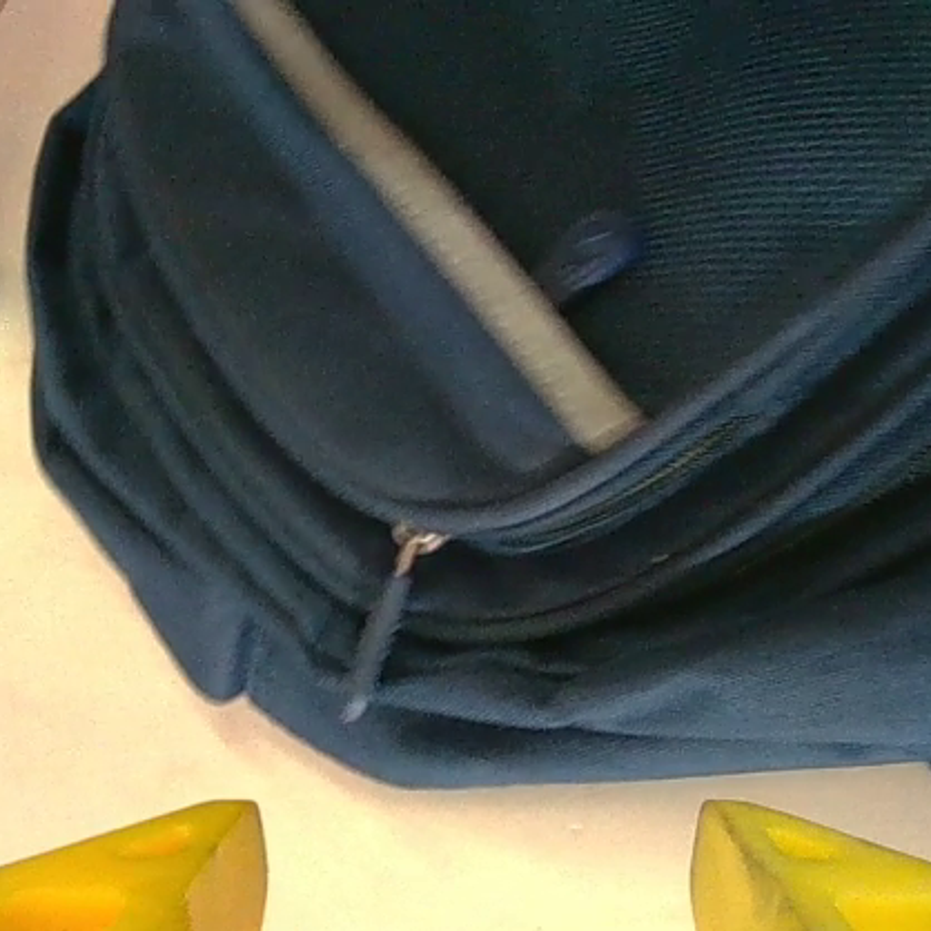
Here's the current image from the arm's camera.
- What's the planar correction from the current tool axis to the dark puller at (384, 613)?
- In the gripper's own frame, pointing the fingers straight at the dark puller at (384, 613) calls for a shift of 2 centimeters to the left and 2 centimeters down.
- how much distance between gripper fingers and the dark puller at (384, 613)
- The dark puller at (384, 613) sits 8 centimeters from the gripper's fingertips.
